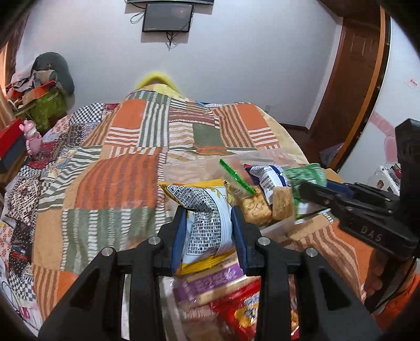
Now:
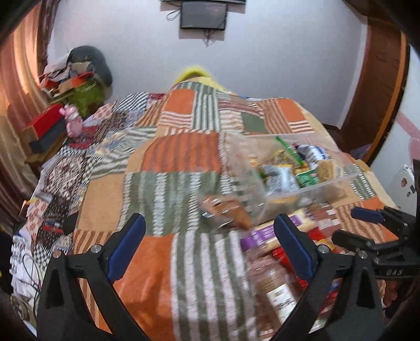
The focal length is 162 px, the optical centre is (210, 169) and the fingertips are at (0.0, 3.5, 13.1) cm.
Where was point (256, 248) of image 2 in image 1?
[188, 301]
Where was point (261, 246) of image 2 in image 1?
[193, 300]
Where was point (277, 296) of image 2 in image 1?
out of view
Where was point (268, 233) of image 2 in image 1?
[201, 286]
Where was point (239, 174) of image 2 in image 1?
[175, 208]
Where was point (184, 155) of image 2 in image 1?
[117, 187]
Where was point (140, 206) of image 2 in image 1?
[77, 246]
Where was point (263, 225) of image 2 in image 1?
[197, 276]
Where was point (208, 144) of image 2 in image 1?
[144, 170]
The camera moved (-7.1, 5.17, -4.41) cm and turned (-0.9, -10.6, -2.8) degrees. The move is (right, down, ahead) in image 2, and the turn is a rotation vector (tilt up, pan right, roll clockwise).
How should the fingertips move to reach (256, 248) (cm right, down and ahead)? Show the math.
Same point in image 1: (188, 301)
Lens distortion: too large to triangulate
Depth ≈ 20.0 cm
Right of the camera ≈ 6.4 cm
Down from the camera ≈ 11.0 cm
Offset = (right, down, depth) - fingertips = (6.4, 11.0, 20.0) - (0.0, 3.5, 13.1) = (6.4, 7.5, 6.9) cm
Between the fingers? no
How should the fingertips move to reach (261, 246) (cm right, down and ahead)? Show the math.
Same point in image 1: (193, 300)
Lens distortion: too large to triangulate
Depth ≈ 19.8 cm
Right of the camera ≈ 7.1 cm
Down from the camera ≈ 10.6 cm
Offset = (right, down, depth) - fingertips = (7.1, 10.6, 19.8) - (0.0, 3.5, 13.1) = (7.1, 7.1, 6.7) cm
Between the fingers? no
